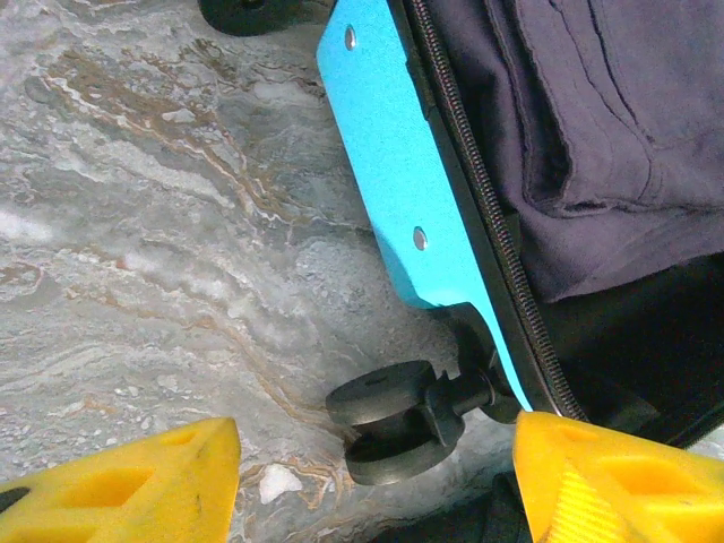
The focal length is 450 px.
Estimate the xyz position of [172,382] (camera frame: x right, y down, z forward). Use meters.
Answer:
(-0.097, 0.055, 0.220)

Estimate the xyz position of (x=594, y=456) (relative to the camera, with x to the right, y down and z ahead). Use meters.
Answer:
(0.035, 0.029, 0.069)

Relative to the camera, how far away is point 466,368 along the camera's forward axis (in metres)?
0.220

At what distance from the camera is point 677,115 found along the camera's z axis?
0.259m

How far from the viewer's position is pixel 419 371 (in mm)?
209

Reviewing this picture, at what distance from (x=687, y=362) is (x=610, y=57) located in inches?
6.54

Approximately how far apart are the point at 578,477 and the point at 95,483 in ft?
0.244

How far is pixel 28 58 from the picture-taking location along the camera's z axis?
0.222 metres

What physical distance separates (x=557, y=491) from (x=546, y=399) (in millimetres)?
86

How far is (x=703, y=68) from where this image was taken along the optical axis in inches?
10.50

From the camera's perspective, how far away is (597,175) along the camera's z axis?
8.92 inches

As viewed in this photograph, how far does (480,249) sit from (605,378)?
0.107m

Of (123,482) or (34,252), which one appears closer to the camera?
(123,482)

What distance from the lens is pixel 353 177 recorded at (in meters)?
0.274

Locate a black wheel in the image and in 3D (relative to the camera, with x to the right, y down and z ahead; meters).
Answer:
(385, 413), at (0.008, 0.063, 0.197)

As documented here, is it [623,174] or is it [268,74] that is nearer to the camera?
[623,174]

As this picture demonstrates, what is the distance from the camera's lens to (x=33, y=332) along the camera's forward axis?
0.203 metres

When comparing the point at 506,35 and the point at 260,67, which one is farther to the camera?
the point at 260,67
